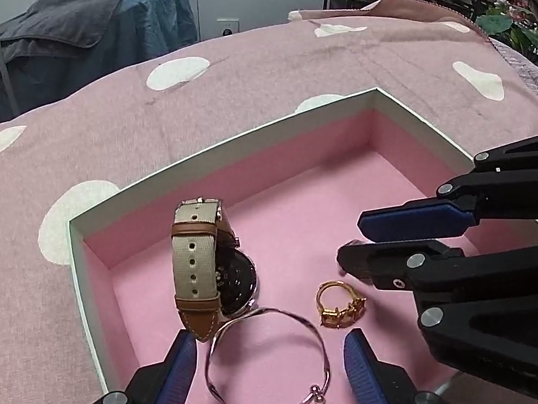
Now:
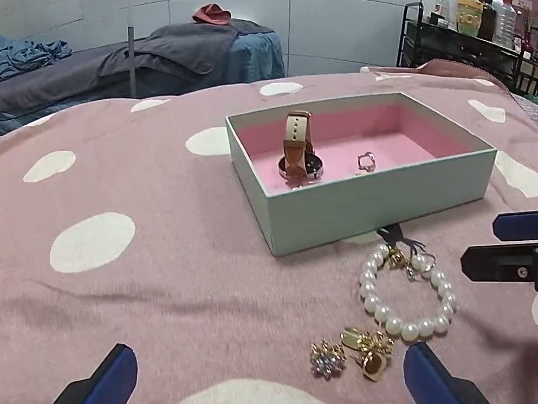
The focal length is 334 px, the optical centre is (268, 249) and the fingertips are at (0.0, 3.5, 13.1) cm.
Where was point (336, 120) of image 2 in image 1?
[274, 158]
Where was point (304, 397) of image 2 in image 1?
out of view
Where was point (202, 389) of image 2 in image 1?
out of view
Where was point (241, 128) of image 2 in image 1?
[93, 232]
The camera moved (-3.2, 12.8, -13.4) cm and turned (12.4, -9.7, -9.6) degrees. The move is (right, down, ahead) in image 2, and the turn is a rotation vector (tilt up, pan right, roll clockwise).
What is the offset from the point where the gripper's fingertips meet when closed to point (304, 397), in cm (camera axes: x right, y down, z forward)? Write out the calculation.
In image 1: out of view, so can't triangulate
Estimated depth ≈ 13.4 cm
Right of the camera ≈ 1.5 cm
Down from the camera ≈ 6.4 cm
Offset = (right, down, depth) - fingertips = (1.5, 6.4, 13.4) - (0.0, 3.5, 13.1) = (1.5, 2.9, 0.3) cm
If I closed now, would that point be between the fingertips? no
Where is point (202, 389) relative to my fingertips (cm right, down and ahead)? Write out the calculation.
In image 1: out of view, so can't triangulate
Estimated depth ≈ 13.8 cm
Right of the camera ≈ -2.9 cm
Down from the camera ≈ 6.2 cm
Offset = (right, down, depth) - fingertips = (-2.9, 6.2, 13.8) - (0.0, 3.5, 13.1) = (-2.9, 2.7, 0.7) cm
If I closed now, would that point be between the fingertips? no
